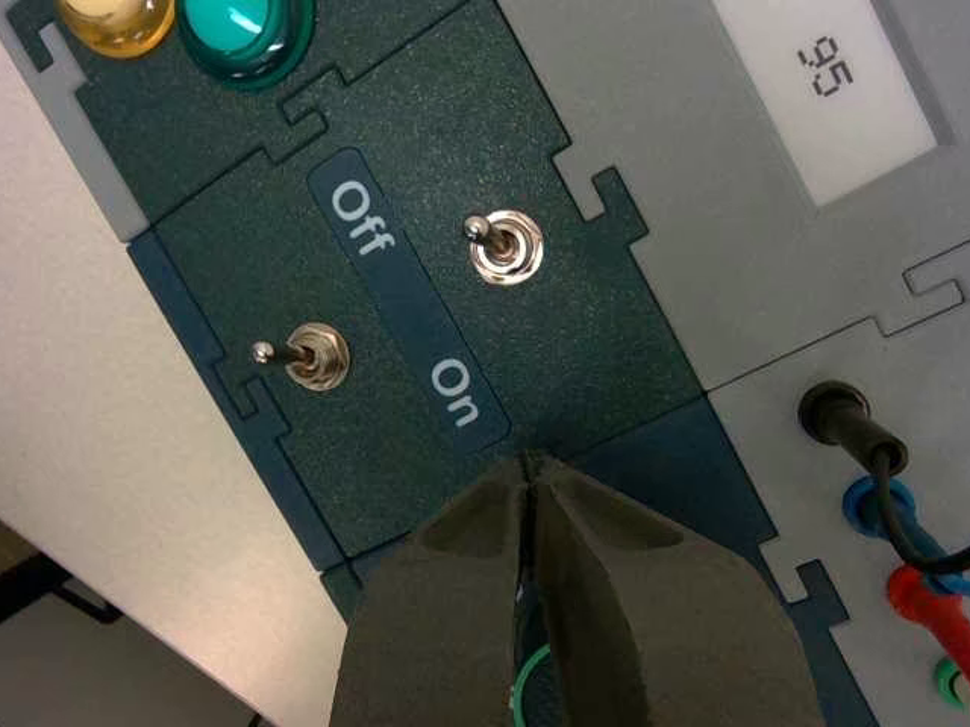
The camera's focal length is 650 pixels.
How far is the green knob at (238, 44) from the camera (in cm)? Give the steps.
Physical size: about 2.8 cm
Edge pixels: (185, 44), (308, 44)
Size in the image = 308 - 185 = 123 px
Depth = focal length * physical size / size in the image = 650 * 2.8 / 123 = 14.8 cm
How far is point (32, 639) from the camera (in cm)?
49.7
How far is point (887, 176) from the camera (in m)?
0.13
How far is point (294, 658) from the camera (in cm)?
28.3
